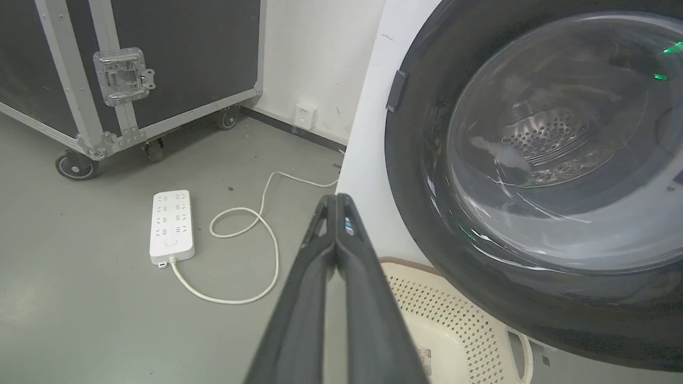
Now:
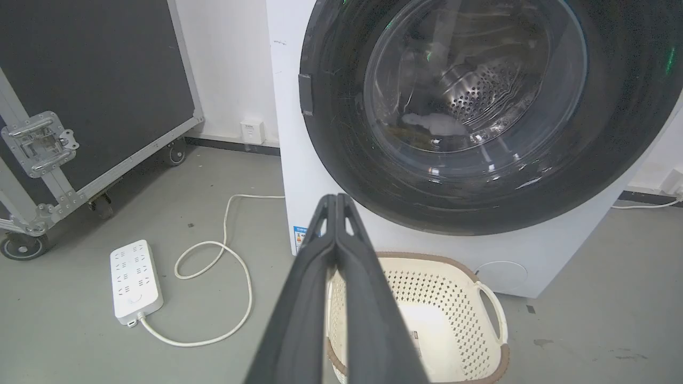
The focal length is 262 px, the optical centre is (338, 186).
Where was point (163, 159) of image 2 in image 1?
[215, 120]
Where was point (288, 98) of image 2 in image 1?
[376, 91]
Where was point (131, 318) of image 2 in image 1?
[163, 259]
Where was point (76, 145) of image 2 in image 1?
[152, 85]
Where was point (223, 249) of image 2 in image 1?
[258, 219]
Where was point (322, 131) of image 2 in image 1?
[401, 131]
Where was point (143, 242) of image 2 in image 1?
[186, 192]
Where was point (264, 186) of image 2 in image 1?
[304, 171]
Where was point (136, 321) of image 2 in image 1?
[167, 264]
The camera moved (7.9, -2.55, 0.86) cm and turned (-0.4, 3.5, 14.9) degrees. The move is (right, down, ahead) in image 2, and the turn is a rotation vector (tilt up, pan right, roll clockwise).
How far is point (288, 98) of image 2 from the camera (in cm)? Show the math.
In image 1: (376, 91)
Lens distortion: small
Corrected for the turn = (376, 91) rotated by (0.4, -3.5, -14.9) degrees = (334, 85)
Parallax in x = 334 - 288 = 46 px
Pixels from centre = 334 - 338 = -4 px
Depth = (focal length · move right - pixels from centre · move ahead) / parallax = (262 · 7.9 - (-4) · 0.86) / 46 = (2069.8 - (-3.44)) / 46 = 2073.24 / 46 = 45.1 cm
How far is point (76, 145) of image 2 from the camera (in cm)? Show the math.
In image 1: (152, 85)
Lens distortion: too large to triangulate
Depth by eye ≈ 63.8 cm
